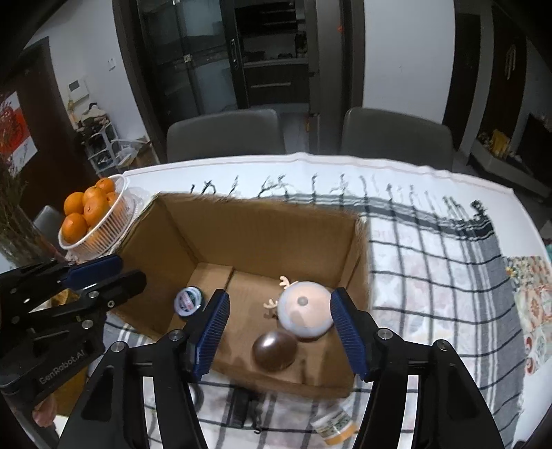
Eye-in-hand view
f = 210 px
From the viewpoint of this photo, point column 263, row 271 is 29.3 centimeters away.
From the viewpoint of this photo, point column 180, row 123 is 52.1 centimeters away.
From the viewpoint of this photo, point column 316, row 327 is 22.2 centimeters away.
From the viewpoint of this photo, point column 128, row 374 is 5.0 centimeters away.
From the viewpoint of this photo, point column 118, row 125 is 119.5 centimeters away.
From the viewpoint of this photo, point column 329, row 197 is 40.7 centimeters away.
Point column 135, row 337 is at a depth of 25.5 centimeters.
Going straight from point column 180, row 123 to point column 316, row 327 covers 63.1 centimeters.
